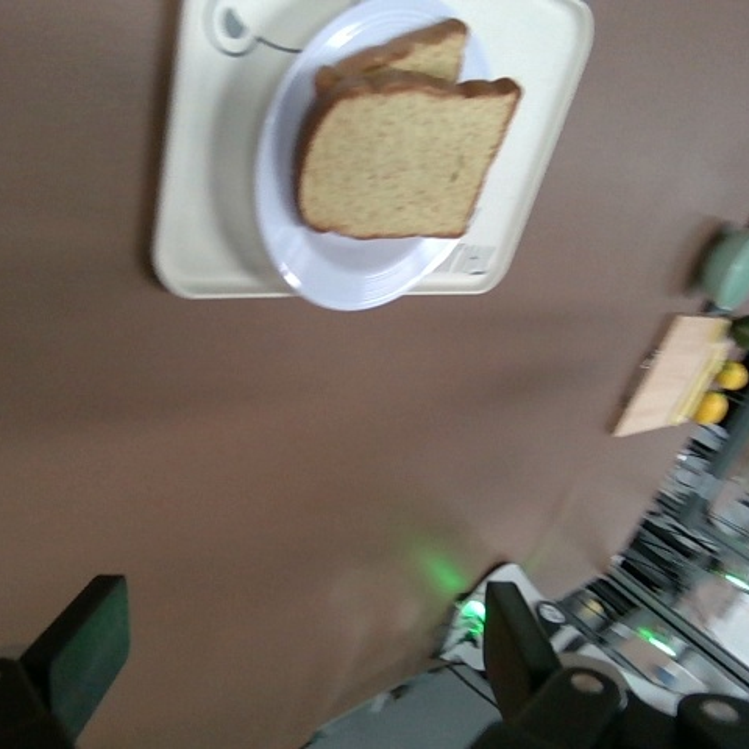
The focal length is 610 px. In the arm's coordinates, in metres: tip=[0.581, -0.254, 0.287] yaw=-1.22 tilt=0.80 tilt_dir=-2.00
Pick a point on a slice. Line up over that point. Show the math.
Slice: pixel (397, 147)
Spot straight below the gripper: (34, 262)
Error right in the image ≈ 0.216 m
Error up in the image ≈ 0.043 m
Image right, in the arm's axes = (cos(yaw), sin(yaw)) = (cos(-1.22), sin(-1.22)) = (0.344, -0.939)
Image up, in the arm's axes = (-sin(yaw), cos(yaw)) = (0.939, 0.344)
Move = error right · image right + error up · image up = 0.216 · (0.344, -0.939) + 0.043 · (0.939, 0.344) = (0.115, -0.188) m
Goal = tip + move = (0.581, -0.254) + (0.115, -0.188) = (0.696, -0.442) m
Length of the move = √(0.115² + (-0.188)²) = 0.220 m
Lined up to begin with (within 0.02 m)? 0.220 ≥ 0.02, so no
